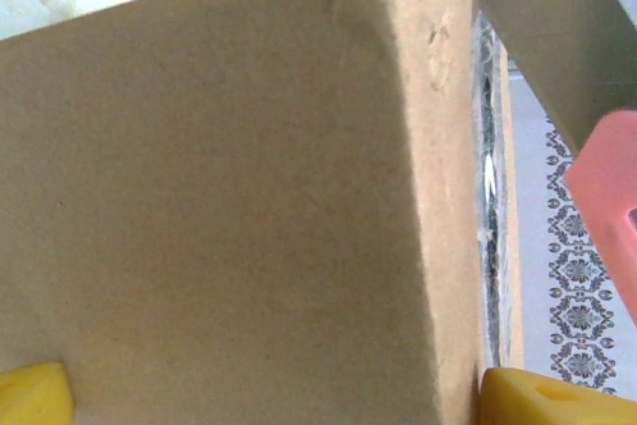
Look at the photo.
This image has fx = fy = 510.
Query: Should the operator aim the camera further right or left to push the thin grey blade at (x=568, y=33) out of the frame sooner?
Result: left
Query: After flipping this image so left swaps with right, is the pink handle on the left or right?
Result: left
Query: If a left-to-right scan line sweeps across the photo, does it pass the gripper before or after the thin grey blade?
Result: before
